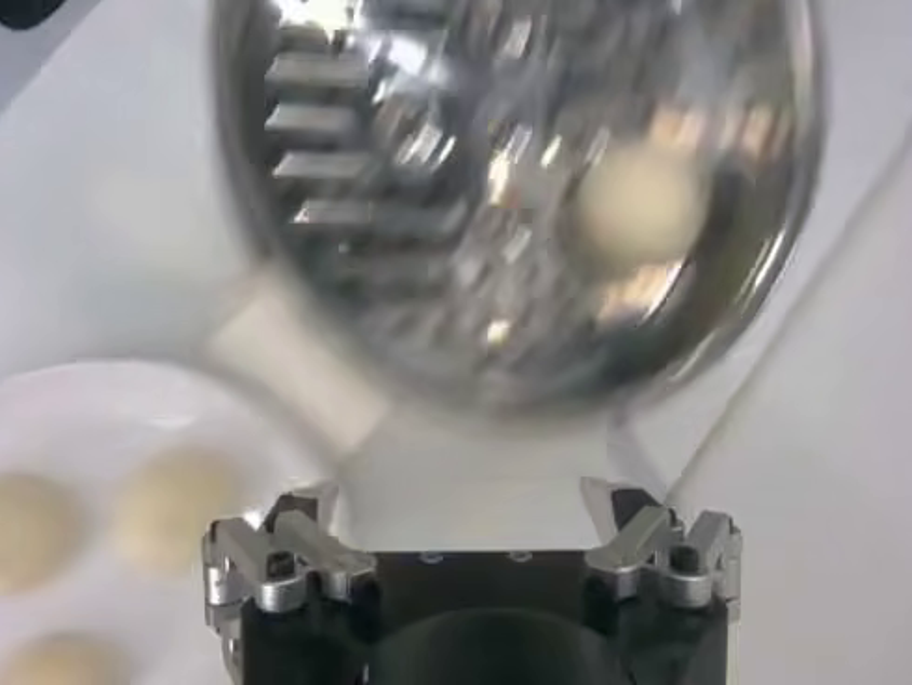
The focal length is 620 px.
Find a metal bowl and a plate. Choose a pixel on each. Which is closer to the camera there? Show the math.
Metal bowl: at (421, 118), depth ≈ 32.0 cm
Plate: at (75, 421), depth ≈ 40.7 cm
Compare the depths: 32.0 < 40.7
Closer to the camera: metal bowl
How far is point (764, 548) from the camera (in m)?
0.583
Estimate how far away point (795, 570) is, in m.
0.595
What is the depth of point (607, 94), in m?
0.341
